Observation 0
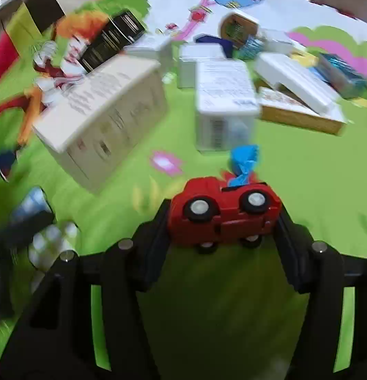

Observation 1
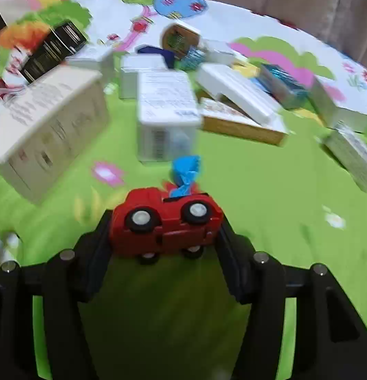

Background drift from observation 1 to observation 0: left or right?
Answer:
Right.
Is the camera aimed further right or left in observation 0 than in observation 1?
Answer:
Left.
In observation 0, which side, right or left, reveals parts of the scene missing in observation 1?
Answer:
Left.
